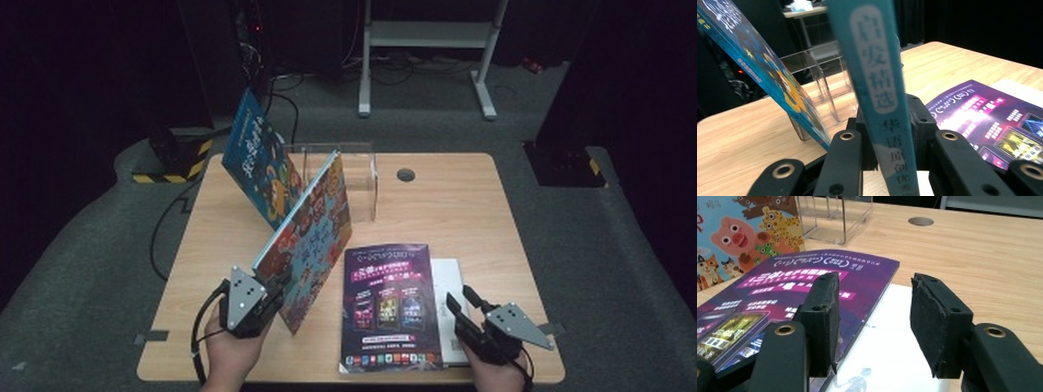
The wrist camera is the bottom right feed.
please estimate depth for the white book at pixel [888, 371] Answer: Roughly 15.6 centimeters.
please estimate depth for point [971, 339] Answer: Roughly 7.4 centimeters.
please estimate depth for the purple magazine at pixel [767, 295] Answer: Roughly 21.2 centimeters.
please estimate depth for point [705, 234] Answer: Roughly 26.7 centimeters.
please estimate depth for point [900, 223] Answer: Roughly 46.0 centimeters.
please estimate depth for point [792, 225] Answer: Roughly 33.4 centimeters.
